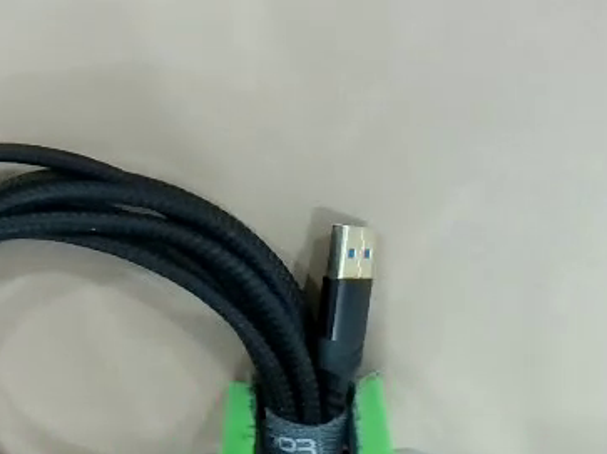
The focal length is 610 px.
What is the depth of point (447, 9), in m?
0.127
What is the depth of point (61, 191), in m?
0.122
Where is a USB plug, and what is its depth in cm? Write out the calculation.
Position in the image: (346, 282)
Endpoints: (335, 375), (354, 226)
Apparent size = sqrt((354 - 335)^2 + (375 - 226)^2) = 150 px
Real size: about 3.4 cm
Depth = focal length * real size / apparent size = 610 * 3.4 / 150 = 13.8 cm
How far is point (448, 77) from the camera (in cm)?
13.2
